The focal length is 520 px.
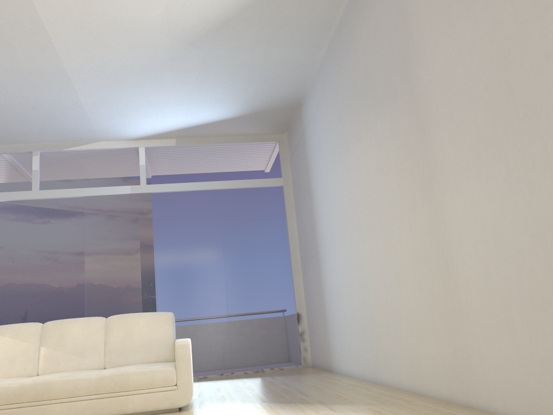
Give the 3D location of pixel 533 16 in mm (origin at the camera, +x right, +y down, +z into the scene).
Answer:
(1194, -887, 2417)

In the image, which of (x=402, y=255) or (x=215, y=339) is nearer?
(x=402, y=255)

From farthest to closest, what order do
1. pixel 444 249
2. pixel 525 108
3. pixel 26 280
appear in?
pixel 26 280, pixel 444 249, pixel 525 108

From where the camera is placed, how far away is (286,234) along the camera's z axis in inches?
314

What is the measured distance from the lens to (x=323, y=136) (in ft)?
20.1

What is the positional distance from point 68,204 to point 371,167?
11054 millimetres

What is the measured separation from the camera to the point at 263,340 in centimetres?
755

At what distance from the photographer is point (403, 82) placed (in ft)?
12.7

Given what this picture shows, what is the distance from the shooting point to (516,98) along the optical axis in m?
2.58

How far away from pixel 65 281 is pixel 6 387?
9.18 meters

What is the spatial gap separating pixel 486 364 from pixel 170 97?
5017 millimetres

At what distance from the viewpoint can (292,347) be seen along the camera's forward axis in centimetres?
759

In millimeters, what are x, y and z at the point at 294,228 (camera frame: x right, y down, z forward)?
(283, 319, 7989)

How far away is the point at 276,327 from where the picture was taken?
762cm

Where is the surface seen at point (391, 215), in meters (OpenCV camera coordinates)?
(0.94, 0.07, 4.26)

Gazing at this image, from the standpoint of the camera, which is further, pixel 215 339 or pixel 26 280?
pixel 26 280

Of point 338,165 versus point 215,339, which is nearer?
point 338,165

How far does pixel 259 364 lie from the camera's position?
294 inches

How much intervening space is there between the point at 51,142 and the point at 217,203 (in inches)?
103

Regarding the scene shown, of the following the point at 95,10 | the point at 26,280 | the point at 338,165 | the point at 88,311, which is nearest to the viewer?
the point at 95,10

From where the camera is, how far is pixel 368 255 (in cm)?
486

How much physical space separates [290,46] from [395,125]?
2.16 meters

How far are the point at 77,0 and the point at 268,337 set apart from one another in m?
5.05
